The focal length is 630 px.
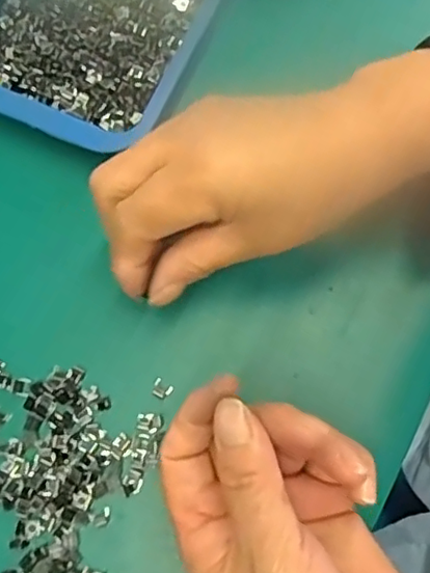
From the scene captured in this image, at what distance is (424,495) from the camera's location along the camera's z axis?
0.419 meters

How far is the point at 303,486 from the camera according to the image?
26.3 centimetres

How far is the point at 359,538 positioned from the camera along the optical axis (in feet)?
0.839

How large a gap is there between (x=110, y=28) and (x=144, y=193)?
12.5cm

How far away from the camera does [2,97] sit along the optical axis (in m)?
0.320

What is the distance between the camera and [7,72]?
0.327 meters

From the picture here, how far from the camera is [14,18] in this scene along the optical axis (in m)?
0.331

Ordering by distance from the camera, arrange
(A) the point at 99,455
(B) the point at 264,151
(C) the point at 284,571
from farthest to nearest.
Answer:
(A) the point at 99,455 → (B) the point at 264,151 → (C) the point at 284,571

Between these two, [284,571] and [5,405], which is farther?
[5,405]

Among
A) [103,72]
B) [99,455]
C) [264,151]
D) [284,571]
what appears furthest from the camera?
[103,72]

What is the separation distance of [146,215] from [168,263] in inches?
1.18

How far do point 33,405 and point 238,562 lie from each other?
0.127 m

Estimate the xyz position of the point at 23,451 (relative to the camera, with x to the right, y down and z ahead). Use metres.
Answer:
(-0.087, 0.074, 0.291)

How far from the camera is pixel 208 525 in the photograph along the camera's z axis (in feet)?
0.785

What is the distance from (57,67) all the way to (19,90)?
0.023 m

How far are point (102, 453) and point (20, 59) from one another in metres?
0.202

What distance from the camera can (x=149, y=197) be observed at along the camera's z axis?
0.800 feet

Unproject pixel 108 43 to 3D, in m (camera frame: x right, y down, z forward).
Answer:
(-0.054, -0.125, 0.321)

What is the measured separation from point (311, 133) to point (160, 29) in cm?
13.1

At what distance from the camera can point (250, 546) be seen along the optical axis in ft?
0.711

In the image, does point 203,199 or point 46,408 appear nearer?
point 203,199

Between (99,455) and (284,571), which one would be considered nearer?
(284,571)

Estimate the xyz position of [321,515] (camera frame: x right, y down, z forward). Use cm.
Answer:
(4.4, 9.3, 25.8)
